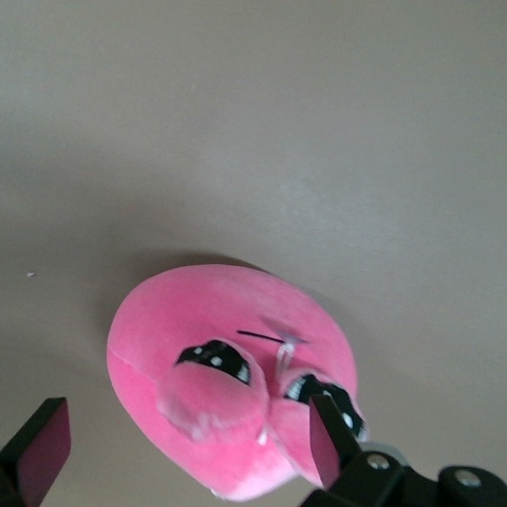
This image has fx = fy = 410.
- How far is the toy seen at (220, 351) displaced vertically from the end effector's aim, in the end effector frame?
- up: 0.5 centimetres
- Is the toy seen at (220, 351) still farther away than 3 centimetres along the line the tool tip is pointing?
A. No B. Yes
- B
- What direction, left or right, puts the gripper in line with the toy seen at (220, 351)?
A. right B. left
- A
